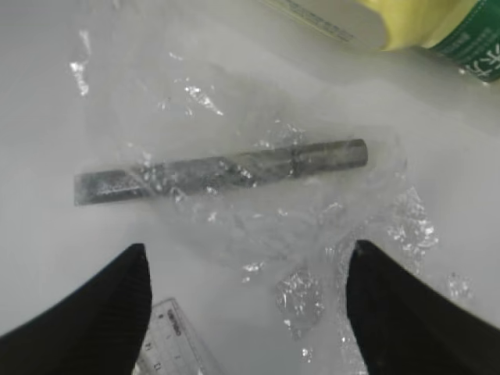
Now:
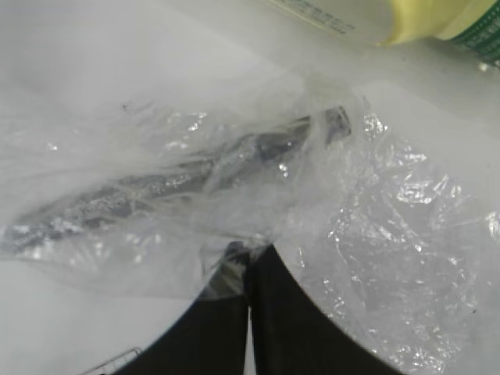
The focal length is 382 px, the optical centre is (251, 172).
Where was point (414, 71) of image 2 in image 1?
[403, 72]
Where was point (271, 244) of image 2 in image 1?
on the gripper
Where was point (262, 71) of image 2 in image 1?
[277, 70]
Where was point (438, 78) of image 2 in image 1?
[424, 79]
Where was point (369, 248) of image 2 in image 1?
[363, 219]
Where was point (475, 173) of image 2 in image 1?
[453, 158]
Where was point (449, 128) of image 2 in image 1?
[432, 120]
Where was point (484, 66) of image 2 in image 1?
[461, 69]
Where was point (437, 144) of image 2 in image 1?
[422, 133]
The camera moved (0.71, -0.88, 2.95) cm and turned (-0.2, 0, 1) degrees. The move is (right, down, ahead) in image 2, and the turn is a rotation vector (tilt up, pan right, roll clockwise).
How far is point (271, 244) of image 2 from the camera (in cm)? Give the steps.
In image 1: it moves with the camera, so can't triangulate
Estimated depth ≈ 11.4 cm
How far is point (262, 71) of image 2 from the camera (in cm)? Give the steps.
In image 1: (277, 70)
Lens distortion: small
With the camera's turn undone = (277, 70) rotated by (0.2, 0, -1) degrees = (275, 68)
Parallax in x = 275 - 262 = 13 px
Pixels from centre = 275 - 251 = 24 px
Depth = (focal length · move right - pixels from centre · move ahead) / parallax = (382 · 0.71 - 24 · 2.95) / 13 = (271.22 - 70.8) / 13 = 200.42 / 13 = 15.4 cm
